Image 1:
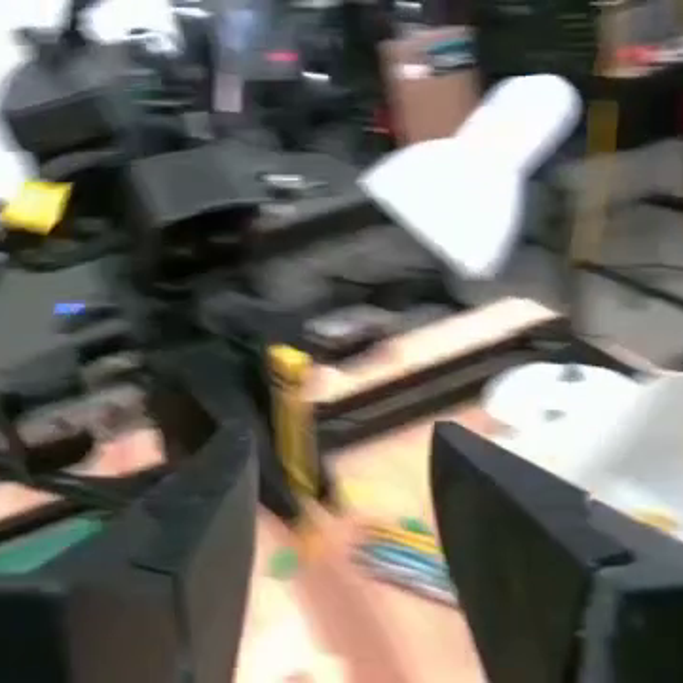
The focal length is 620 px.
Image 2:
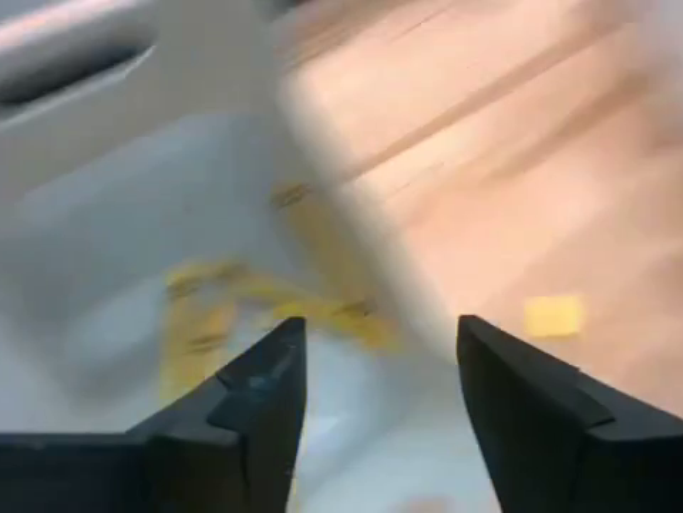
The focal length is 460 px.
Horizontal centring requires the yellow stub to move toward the left.
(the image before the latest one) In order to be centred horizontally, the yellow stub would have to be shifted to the right.
